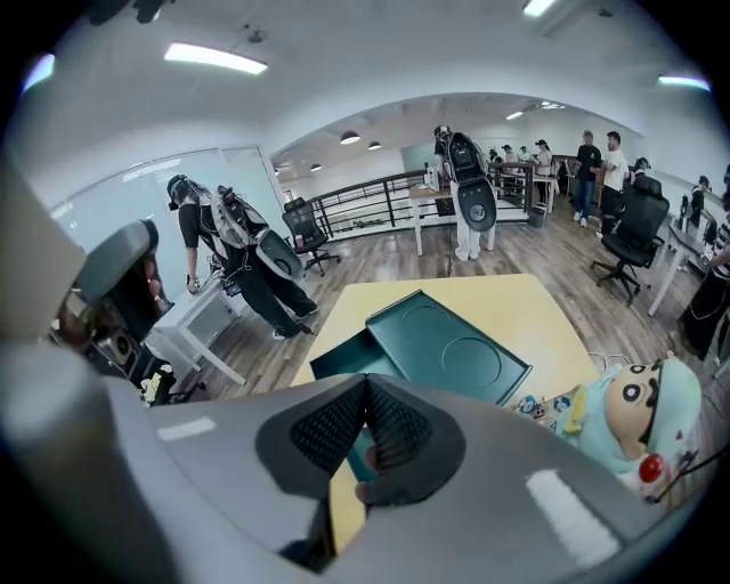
### From the camera, how far is the spot at <297, 229>? [meters]
About 2.37 metres from the camera.

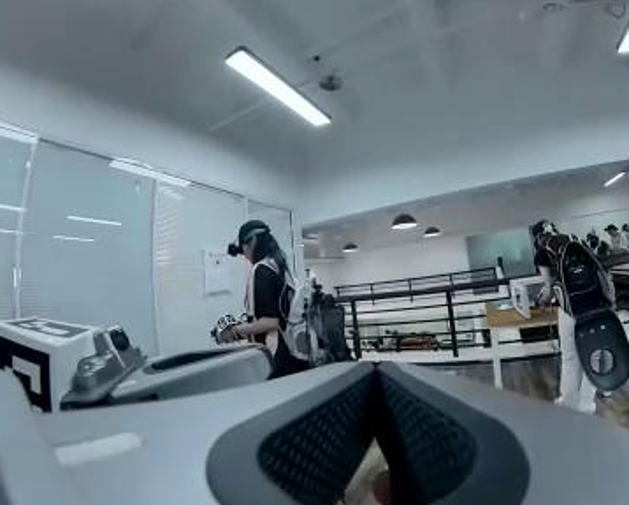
### From the camera, how far is the spot at <471, 159>? [meters]
About 2.51 metres from the camera.

